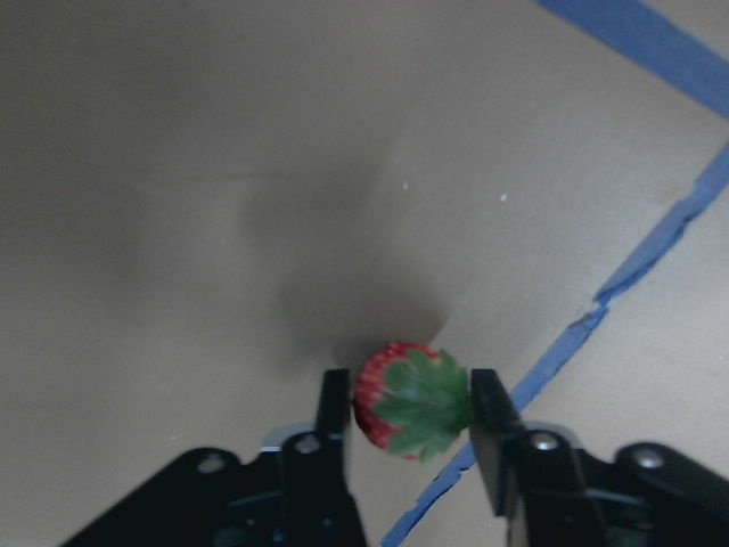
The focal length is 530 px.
Does the red strawberry fit in 20 mm of space side to side? Answer: No
what depth is the red strawberry at Answer: 134 mm
